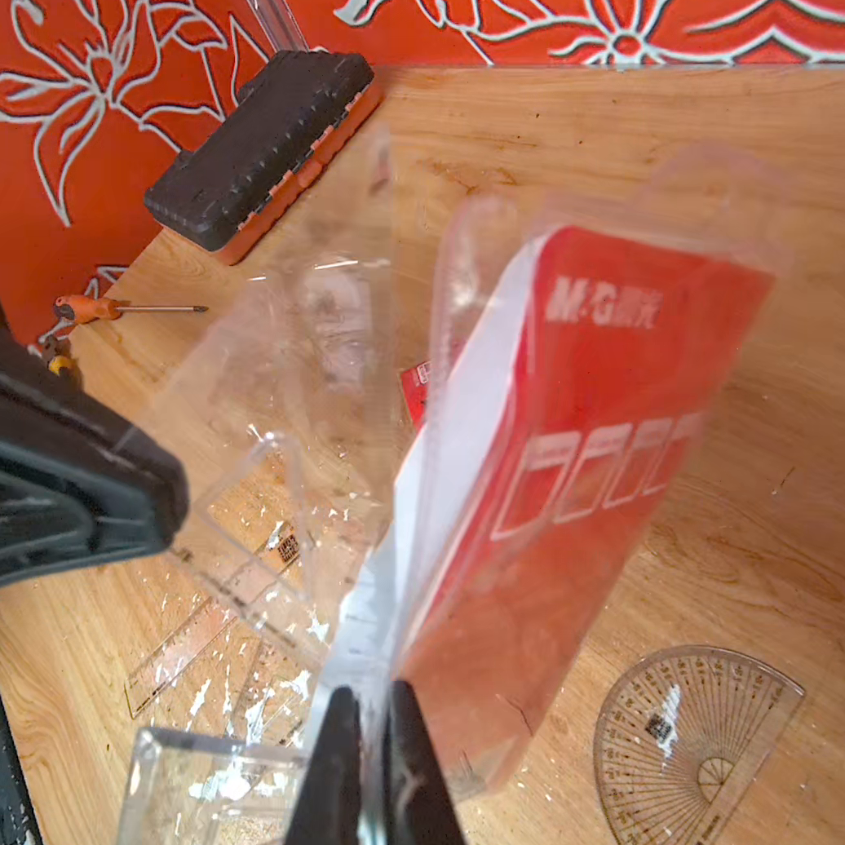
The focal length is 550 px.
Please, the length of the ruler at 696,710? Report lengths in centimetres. 9.2 cm
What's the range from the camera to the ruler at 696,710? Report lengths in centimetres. 24.3 cm
